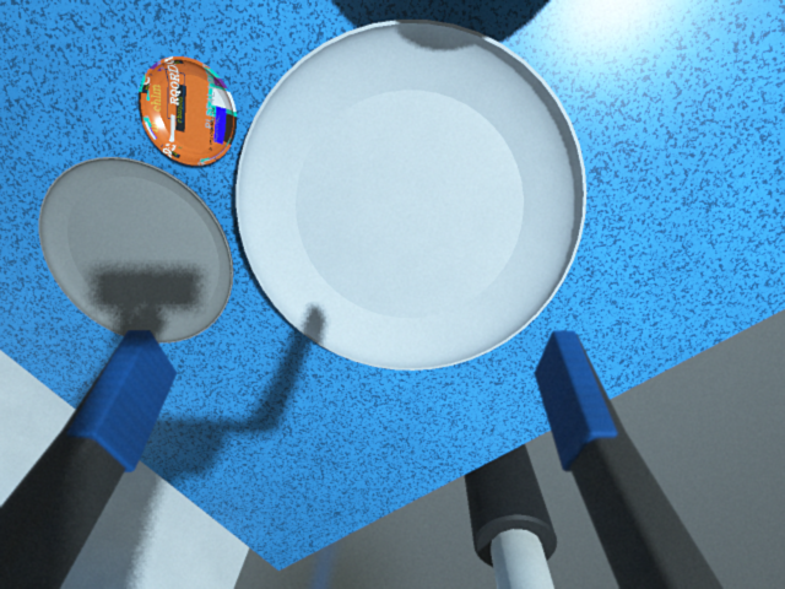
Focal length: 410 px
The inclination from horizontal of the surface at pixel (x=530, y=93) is 40 degrees.
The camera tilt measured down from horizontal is 67 degrees.
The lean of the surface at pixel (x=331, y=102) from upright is 68 degrees.
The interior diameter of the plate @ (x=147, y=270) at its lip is 0.161 metres.
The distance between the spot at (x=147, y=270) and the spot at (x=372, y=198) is 0.209 metres.
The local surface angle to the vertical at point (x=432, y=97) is 88 degrees.
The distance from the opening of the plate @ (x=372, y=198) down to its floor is 0.025 metres.
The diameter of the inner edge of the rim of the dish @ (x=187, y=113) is 0.069 metres.
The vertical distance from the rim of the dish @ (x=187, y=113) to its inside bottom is 0.008 metres.
